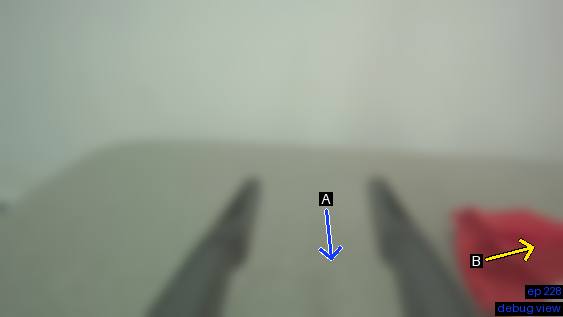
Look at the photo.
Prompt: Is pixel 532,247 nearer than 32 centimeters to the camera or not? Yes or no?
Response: yes

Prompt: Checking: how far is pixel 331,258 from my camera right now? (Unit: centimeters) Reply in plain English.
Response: Pixel 331,258 appears at a camera distance of 22.3 centimeters.

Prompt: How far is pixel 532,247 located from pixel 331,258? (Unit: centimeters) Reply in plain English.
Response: The vector from pixel 532,247 to pixel 331,258 has a length of 15.7 centimeters.

